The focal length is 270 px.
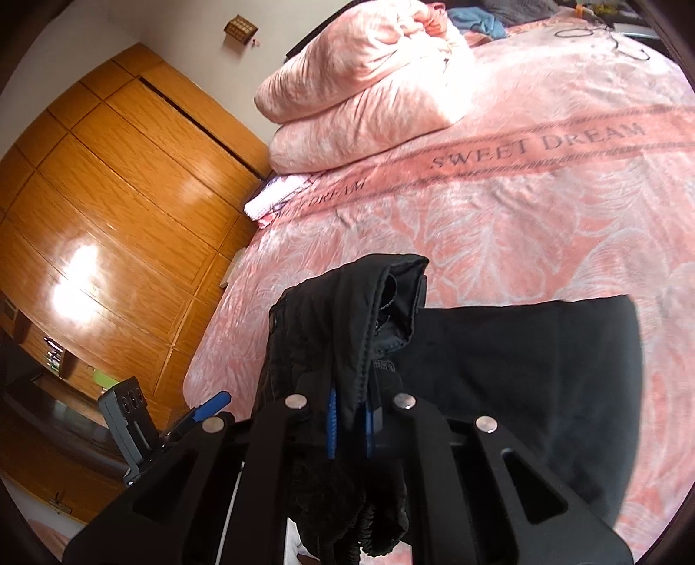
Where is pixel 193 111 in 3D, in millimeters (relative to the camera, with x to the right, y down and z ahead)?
(-1337, -1502, 1627)

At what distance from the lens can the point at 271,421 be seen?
6.7cm

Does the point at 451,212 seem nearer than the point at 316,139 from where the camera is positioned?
Yes

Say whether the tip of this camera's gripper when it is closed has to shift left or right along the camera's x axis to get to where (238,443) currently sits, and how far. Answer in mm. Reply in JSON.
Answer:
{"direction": "left", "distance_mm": 33}

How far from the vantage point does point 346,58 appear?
0.435 meters

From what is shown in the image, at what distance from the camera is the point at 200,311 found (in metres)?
1.671

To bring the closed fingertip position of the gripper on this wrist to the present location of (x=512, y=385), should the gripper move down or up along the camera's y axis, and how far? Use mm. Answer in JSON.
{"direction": "down", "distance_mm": 28}

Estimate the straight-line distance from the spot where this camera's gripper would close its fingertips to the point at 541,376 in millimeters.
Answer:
123

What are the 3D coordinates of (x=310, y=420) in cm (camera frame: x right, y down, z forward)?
(-1.2, 4.0, 7.2)

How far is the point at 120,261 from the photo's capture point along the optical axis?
1.265 metres

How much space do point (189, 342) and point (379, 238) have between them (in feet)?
5.560

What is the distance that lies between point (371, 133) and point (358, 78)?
0.143 metres

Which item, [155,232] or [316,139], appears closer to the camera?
[316,139]

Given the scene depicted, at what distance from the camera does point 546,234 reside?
0.236 m

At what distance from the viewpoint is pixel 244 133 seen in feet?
6.645

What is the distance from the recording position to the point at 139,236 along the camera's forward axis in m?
1.373

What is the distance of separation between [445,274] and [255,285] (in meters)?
0.525

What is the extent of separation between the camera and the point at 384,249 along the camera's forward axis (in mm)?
405

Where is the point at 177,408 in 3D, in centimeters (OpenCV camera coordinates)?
(-120.4, 85.4, 144.0)

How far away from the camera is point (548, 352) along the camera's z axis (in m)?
0.136

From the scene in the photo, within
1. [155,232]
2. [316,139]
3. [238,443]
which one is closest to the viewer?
[238,443]

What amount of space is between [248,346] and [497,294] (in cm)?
47.7

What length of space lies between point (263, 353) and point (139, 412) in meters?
0.281

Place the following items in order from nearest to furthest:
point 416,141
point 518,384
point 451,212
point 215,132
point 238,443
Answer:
1. point 238,443
2. point 518,384
3. point 451,212
4. point 416,141
5. point 215,132

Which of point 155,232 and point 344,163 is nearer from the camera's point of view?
point 344,163

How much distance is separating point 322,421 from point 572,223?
0.316 meters

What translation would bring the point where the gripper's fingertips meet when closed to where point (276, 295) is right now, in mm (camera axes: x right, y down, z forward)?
(-154, -17, 423)
